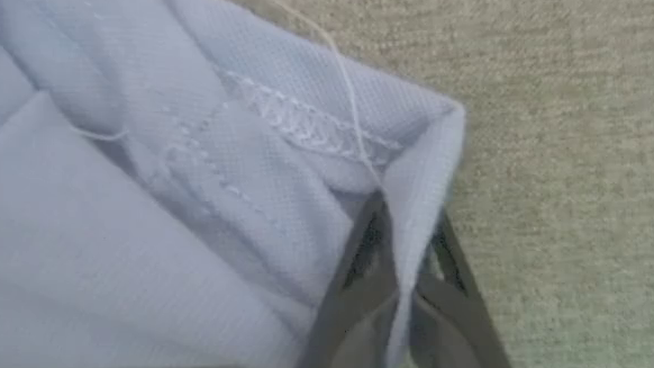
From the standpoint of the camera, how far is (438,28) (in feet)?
0.30

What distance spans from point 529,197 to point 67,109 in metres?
0.08

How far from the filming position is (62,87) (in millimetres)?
100

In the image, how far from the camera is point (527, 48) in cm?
8.9

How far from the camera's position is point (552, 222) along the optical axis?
0.09 metres

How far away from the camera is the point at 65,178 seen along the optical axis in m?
0.09

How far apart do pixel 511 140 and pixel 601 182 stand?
16mm

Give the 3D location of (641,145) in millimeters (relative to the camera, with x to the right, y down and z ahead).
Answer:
(52, -6, 86)

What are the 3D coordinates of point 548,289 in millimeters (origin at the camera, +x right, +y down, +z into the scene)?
(37, 18, 90)

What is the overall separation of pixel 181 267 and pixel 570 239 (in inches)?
2.46

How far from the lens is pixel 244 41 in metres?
0.10

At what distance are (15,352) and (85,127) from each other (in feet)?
0.13

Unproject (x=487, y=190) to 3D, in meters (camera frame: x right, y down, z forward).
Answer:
(0.027, 0.001, 0.091)

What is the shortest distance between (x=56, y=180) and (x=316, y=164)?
0.136ft

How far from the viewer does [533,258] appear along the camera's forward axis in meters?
0.09

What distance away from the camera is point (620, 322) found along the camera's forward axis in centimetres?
8.8

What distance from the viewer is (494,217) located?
0.299ft

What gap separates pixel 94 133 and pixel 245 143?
2.7 cm
